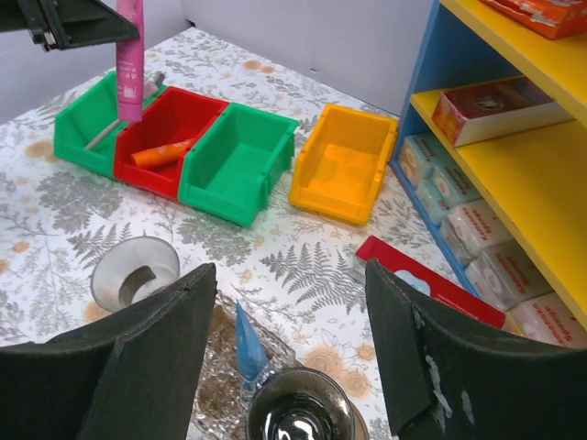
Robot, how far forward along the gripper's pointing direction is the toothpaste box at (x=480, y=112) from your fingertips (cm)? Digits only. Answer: 28.1
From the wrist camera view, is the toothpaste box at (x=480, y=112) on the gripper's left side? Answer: no
